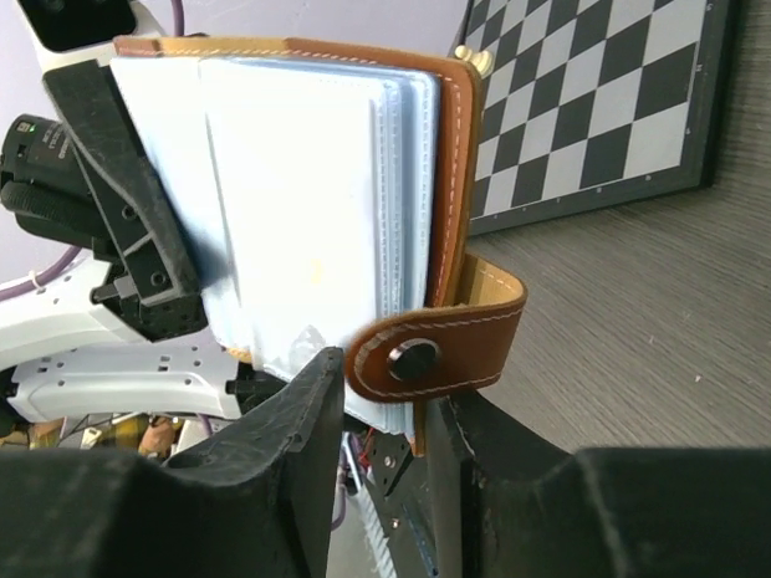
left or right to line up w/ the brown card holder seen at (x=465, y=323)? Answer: right
